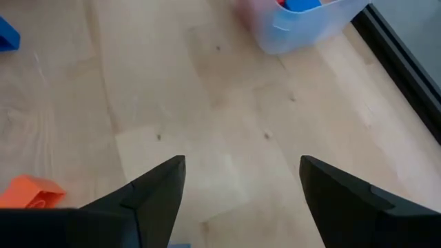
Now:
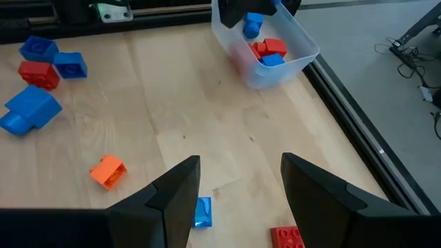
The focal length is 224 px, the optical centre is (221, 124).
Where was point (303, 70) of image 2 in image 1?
[353, 21]
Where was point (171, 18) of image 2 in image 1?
out of view
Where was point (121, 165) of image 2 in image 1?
[44, 191]
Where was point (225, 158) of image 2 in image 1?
[223, 169]
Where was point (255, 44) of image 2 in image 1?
out of view
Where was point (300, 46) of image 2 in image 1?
out of view
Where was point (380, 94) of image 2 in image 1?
[440, 55]
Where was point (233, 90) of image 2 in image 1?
[239, 58]
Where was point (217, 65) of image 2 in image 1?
[216, 21]
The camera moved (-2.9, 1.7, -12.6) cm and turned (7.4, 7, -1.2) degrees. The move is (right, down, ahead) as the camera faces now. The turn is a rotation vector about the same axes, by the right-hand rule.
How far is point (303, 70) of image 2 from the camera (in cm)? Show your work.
In image 1: (353, 21)
Lens distortion: small
With the camera's turn undone = (353, 21) rotated by (-7.4, -7, 1.2) degrees = (315, 61)
Shift in x = 315 - 303 = 12 px
Pixels from centre = 315 - 221 = 94 px
Depth = (focal length * move right - pixels from centre * move ahead) / shift = (224 * (-2.9) - 94 * (-12.6)) / 12 = (-649.6 - (-1184.4)) / 12 = 534.8 / 12 = 44.6 cm
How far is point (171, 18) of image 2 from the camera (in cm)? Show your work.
In image 1: out of view, so can't triangulate
Estimated depth: about 41.0 cm
